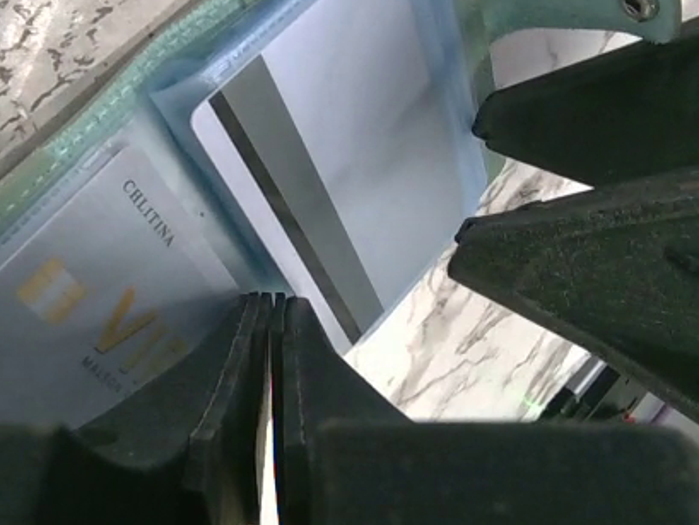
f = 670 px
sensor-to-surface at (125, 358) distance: 5.1 in
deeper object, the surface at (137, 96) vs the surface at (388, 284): the surface at (388, 284)
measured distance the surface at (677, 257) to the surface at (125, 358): 4.0 in
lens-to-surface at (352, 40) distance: 5.2 in
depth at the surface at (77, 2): 4.0 in
